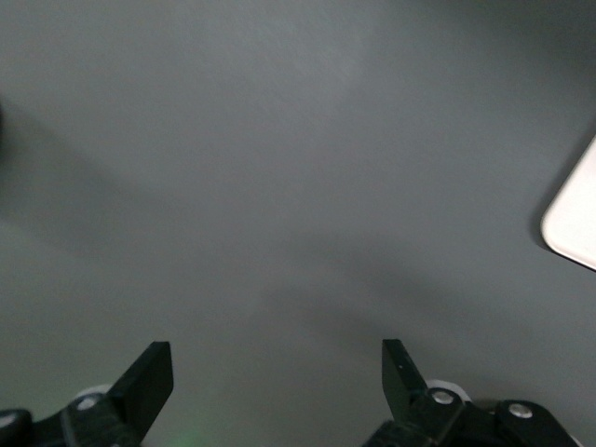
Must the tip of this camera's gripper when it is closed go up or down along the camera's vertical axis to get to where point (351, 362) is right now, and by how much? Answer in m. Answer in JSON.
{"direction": "down", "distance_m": 0.122}

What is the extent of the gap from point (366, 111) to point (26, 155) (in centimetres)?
45.1

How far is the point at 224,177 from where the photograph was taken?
0.454 metres

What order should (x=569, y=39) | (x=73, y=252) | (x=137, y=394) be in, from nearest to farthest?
(x=137, y=394) → (x=569, y=39) → (x=73, y=252)

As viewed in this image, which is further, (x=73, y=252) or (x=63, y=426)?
(x=73, y=252)

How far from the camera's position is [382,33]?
15.54 inches

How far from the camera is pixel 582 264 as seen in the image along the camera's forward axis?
42.3 centimetres

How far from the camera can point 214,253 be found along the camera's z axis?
18.88 inches

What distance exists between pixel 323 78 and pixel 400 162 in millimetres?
132

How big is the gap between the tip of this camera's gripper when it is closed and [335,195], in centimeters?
30.0

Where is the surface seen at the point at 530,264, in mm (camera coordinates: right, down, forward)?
(277, 44, 432)

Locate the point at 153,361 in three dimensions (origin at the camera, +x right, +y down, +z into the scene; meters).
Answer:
(-0.055, 0.050, 0.133)

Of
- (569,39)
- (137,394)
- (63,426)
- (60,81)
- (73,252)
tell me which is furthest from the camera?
(73,252)

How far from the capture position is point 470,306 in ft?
1.485

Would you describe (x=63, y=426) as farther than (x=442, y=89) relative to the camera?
No

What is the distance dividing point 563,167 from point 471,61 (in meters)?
0.158

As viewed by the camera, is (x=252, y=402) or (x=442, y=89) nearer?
(x=442, y=89)

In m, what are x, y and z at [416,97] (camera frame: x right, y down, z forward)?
(0.131, -0.147, 0.405)

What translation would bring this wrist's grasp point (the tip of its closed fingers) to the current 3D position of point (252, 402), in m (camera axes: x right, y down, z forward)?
(-0.060, 0.195, 0.362)

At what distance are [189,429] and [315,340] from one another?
0.256 metres

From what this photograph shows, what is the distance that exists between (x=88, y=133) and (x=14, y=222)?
17.8 cm

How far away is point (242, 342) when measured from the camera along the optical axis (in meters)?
0.505

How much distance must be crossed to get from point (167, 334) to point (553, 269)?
51.5 cm

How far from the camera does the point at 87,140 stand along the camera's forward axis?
0.466 m

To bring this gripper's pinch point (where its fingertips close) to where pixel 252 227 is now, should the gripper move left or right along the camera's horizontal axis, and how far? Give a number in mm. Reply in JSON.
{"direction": "left", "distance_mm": 51}

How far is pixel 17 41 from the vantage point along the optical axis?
447 millimetres

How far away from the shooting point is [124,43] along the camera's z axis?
432mm
